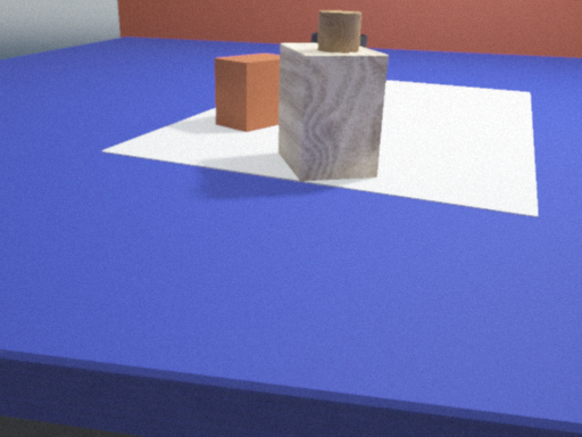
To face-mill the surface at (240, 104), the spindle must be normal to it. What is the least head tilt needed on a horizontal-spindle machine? 0°.
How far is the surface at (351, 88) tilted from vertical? 0°.
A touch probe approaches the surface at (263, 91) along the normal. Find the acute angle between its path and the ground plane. 0°.
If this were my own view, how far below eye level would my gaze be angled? 22°.
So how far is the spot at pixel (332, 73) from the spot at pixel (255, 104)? 14.5 cm.
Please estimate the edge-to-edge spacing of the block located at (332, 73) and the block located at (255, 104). 6.3 cm.
